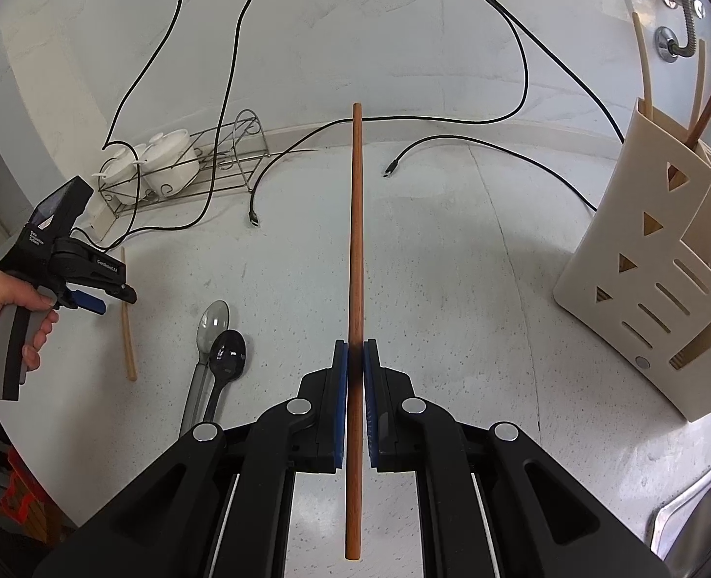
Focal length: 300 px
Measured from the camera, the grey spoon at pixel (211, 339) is 232 mm away.
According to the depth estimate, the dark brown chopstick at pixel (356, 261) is 137 mm from the camera.
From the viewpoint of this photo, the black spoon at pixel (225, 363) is 215 mm away.
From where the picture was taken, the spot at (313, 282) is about 265 mm away.
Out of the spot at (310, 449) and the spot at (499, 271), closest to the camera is the spot at (310, 449).
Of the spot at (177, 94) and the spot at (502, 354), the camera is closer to the spot at (502, 354).
